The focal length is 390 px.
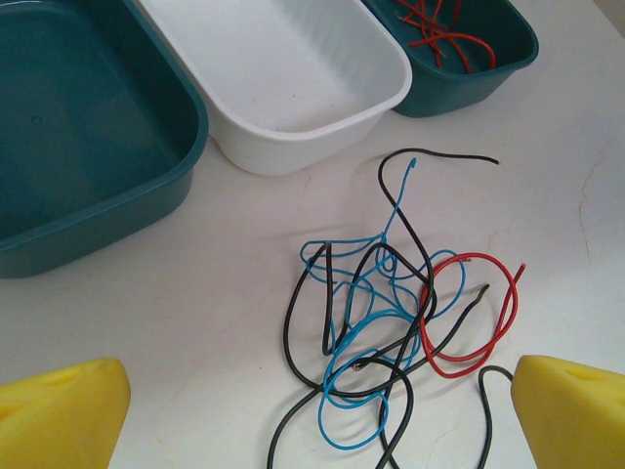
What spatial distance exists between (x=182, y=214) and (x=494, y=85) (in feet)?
0.982

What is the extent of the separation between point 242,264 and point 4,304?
13.6 cm

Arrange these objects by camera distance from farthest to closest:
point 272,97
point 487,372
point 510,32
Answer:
point 510,32 > point 272,97 > point 487,372

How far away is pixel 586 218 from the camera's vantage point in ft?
1.213

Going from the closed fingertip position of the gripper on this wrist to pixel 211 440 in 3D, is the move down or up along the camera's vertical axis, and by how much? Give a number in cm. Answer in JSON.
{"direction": "down", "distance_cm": 8.0}

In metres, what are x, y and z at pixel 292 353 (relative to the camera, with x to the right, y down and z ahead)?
(-0.013, 0.076, 0.244)

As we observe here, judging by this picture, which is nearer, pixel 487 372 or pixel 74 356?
pixel 74 356

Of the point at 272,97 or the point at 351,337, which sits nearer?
the point at 351,337

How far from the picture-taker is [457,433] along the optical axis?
249 millimetres

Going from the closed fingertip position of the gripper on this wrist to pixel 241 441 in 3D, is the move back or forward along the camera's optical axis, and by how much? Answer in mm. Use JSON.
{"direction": "forward", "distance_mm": 123}

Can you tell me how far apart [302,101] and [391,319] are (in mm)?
198

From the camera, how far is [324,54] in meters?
0.358

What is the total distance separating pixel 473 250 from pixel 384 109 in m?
0.139

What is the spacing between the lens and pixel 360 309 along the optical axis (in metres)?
0.269

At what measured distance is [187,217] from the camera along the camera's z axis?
0.265 metres

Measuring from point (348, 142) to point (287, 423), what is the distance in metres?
0.205

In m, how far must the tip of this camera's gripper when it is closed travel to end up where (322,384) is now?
0.154

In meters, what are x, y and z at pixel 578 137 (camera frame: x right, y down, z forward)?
(0.296, -0.108, 0.423)

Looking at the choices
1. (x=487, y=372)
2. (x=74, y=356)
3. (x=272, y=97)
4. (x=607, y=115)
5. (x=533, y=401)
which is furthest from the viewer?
(x=607, y=115)

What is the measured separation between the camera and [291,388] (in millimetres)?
235

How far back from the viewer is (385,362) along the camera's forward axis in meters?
0.234

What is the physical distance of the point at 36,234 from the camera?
0.174m

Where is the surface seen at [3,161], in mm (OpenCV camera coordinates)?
(-200, -47, 246)

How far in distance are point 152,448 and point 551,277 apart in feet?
1.064

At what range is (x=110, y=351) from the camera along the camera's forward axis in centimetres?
21.8

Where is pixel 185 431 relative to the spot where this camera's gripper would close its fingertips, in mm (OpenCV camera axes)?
(-72, 74, 117)
